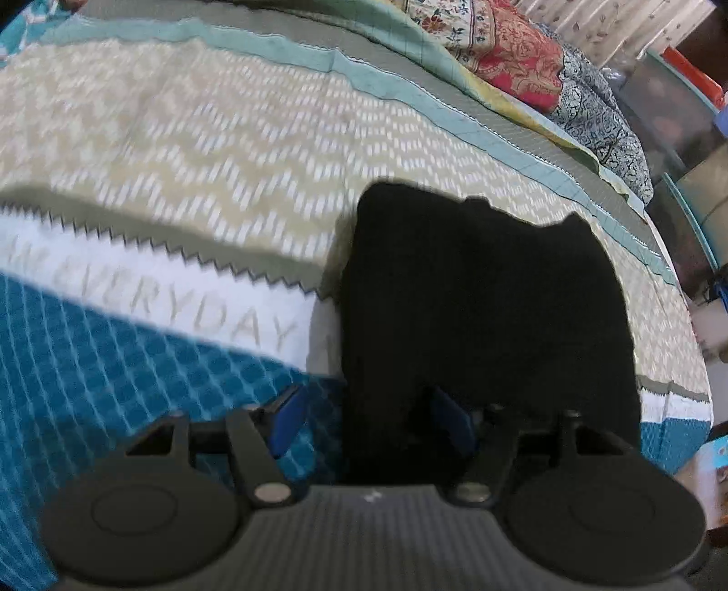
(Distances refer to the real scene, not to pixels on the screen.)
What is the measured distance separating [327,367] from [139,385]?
8.7 centimetres

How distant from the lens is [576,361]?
0.491ft

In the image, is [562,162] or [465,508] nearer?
[465,508]

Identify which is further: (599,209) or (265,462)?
(599,209)

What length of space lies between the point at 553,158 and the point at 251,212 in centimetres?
52.1

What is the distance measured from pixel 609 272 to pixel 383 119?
0.25 meters

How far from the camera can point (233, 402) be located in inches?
5.16

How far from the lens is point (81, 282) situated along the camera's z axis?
0.383ft

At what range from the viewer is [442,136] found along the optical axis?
1.112 feet

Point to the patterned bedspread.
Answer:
(182, 150)

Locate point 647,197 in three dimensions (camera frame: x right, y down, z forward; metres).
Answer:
(0.793, -0.333, 0.702)

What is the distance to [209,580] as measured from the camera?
1.36 inches

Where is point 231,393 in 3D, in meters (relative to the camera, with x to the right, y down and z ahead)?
(-0.060, 0.034, 0.132)

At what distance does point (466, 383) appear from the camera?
0.14 metres

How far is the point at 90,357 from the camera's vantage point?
0.353ft

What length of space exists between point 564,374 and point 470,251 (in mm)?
79

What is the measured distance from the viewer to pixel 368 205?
185mm

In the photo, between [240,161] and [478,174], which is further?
[478,174]
